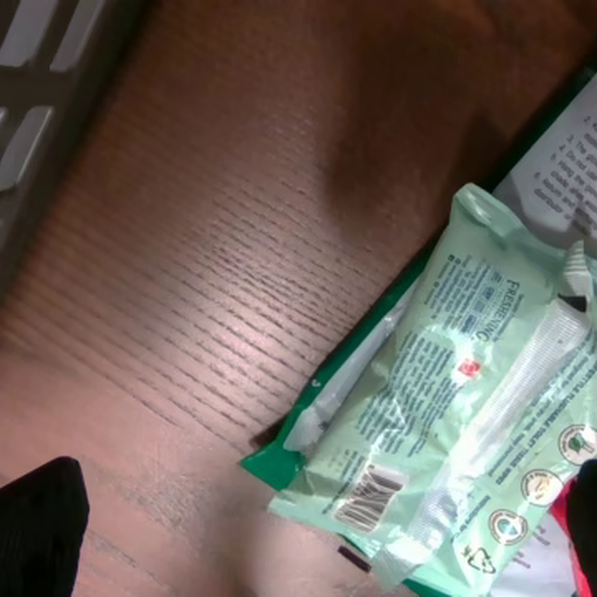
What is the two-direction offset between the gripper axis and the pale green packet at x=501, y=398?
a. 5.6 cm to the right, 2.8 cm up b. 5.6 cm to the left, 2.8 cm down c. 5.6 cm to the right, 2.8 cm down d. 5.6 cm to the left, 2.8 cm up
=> c
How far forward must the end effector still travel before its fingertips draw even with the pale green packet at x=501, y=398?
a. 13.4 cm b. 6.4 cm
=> b
